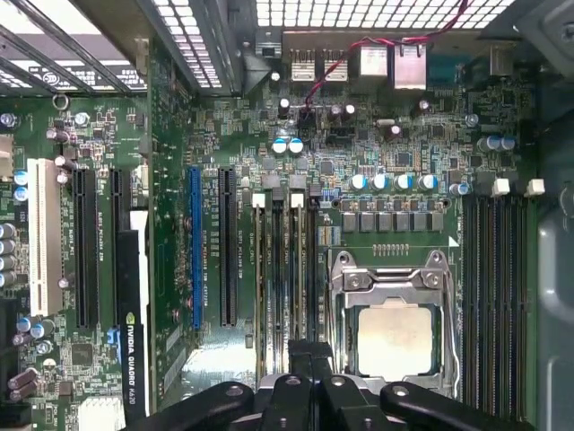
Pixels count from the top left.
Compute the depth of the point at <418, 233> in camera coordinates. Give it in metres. It's roughly 0.212 meters from the lens.
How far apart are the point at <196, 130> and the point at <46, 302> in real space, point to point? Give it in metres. I'd say 0.125 meters.
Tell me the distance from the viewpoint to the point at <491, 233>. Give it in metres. It's about 0.209 meters away.
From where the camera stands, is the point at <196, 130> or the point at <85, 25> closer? The point at <85, 25> is closer to the camera.
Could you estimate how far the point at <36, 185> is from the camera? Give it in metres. Close to 0.189 meters.
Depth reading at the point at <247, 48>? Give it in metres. Around 0.186 meters.
